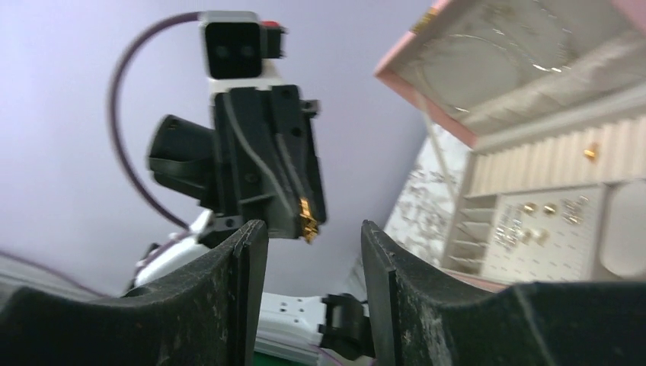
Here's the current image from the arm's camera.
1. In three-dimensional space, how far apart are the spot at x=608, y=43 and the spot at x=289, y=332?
Looks like 516mm.
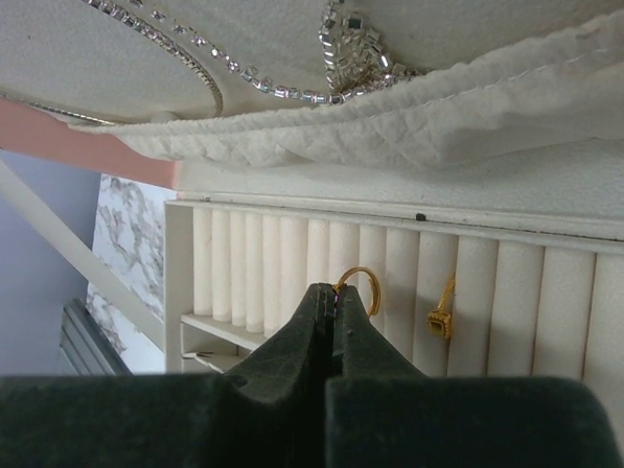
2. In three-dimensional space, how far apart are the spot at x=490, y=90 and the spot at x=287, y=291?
Looks like 137mm.
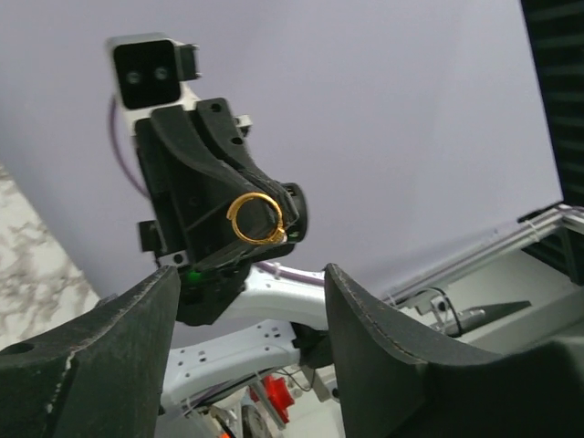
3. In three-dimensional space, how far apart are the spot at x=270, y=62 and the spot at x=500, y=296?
Looks like 3087mm.
